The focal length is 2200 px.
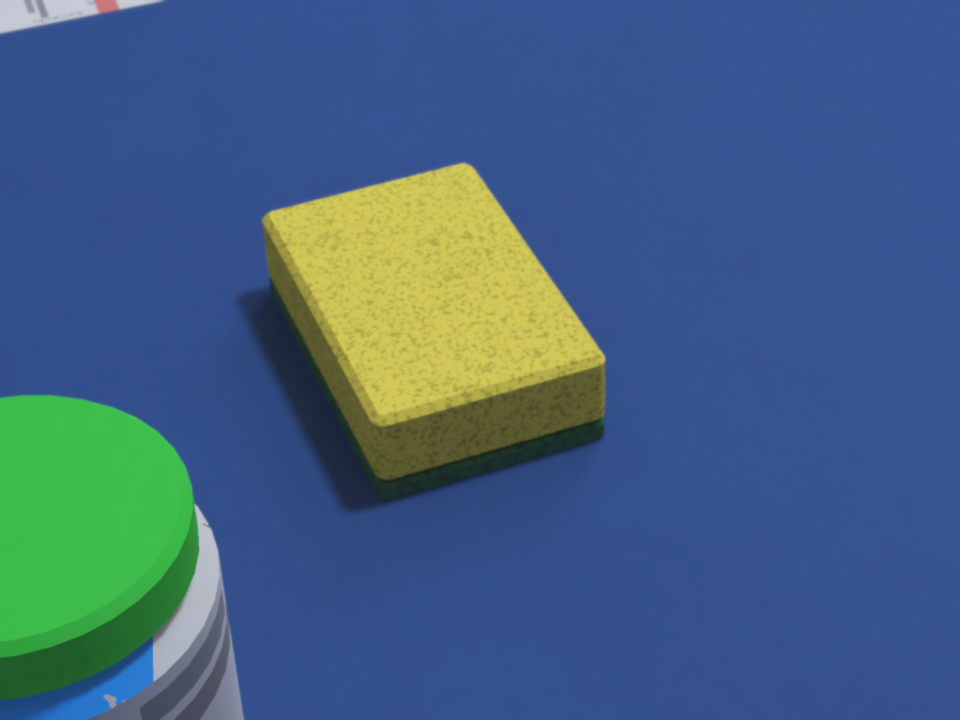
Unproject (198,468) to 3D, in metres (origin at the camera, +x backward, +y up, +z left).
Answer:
(-0.579, -0.029, 0.074)

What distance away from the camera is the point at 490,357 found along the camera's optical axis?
56.6 cm

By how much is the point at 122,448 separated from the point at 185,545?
28mm

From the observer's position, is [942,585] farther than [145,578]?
Yes

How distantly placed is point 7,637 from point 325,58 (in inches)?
14.67

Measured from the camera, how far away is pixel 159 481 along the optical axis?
0.422m

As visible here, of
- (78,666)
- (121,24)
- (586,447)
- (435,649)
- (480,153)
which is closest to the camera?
(78,666)

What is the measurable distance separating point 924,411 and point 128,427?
0.795 ft

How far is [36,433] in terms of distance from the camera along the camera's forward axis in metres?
0.433

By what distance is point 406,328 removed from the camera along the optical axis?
1.889 feet

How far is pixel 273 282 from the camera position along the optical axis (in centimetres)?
62.6

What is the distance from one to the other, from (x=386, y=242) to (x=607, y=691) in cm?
15.3

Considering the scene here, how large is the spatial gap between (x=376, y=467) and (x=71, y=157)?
7.46 inches

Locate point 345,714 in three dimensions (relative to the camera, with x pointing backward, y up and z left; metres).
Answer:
(-0.512, -0.083, 0.031)

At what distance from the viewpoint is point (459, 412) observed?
1.825 feet

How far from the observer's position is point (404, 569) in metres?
0.548

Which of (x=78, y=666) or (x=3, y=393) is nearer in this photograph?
(x=78, y=666)

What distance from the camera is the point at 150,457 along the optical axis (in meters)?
0.427

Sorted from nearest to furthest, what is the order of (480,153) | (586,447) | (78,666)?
1. (78,666)
2. (586,447)
3. (480,153)

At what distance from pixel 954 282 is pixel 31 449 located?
0.302 metres

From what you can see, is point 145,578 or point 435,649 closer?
point 145,578

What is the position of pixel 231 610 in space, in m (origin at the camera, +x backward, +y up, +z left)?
(-0.539, -0.061, 0.061)

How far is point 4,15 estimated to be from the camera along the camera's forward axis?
0.758m
